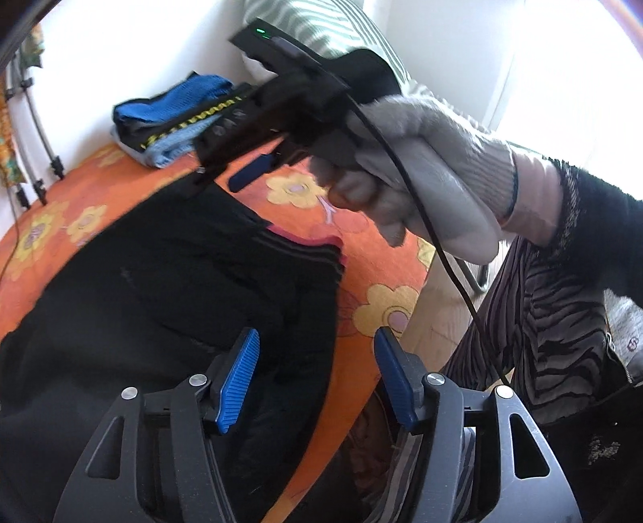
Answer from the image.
Say the depth of the spot at pixel <320, 71>. Roughly is fine. Spell it out.
Answer:
Nine centimetres
Guess how far the spot at pixel <355, 379> is from the lens. Roughly is fine. Spell it out.
Answer:
Fourteen centimetres
In the actual world, the spot at pixel <474, 198> is how far from the spot at pixel <320, 71>? Roughly is fine. Spell it out.
Answer:
Ten centimetres
What's the distance from my viewpoint to the spot at pixel <474, 198>? Roughly is fine. Spell it out.
Answer:
Eleven centimetres
Guess how far the spot at pixel <314, 183> is from the lens. Roughly is fine. Spell it out.
Answer:
Twenty-six centimetres
Camera distance of the spot at pixel <238, 90>? Roughly is fine. Spell it out.
Answer:
Thirty-two centimetres
Camera-to-spot at pixel <214, 130> range? Roughly is fine. Spell it out.
Answer:
Ten centimetres
How far is the spot at pixel <355, 379> located from the spot at pixel <214, 130>? Roughly is fine. Spell it out.
Answer:
Sixteen centimetres
